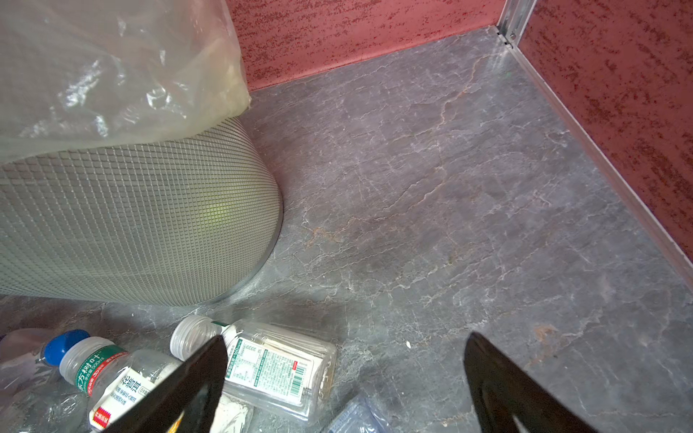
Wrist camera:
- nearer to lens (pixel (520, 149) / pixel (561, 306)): pixel (561, 306)
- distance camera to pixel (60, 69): 8.5 centimetres
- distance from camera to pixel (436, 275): 27.3 centimetres
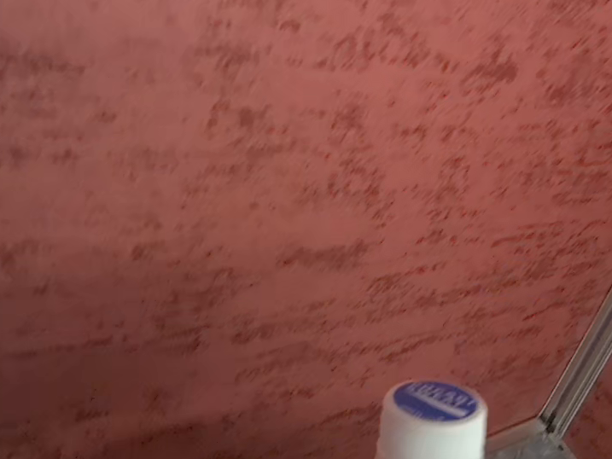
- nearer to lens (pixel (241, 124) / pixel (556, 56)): pixel (241, 124)
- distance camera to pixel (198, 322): 40.4 centimetres
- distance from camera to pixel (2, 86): 28.5 centimetres
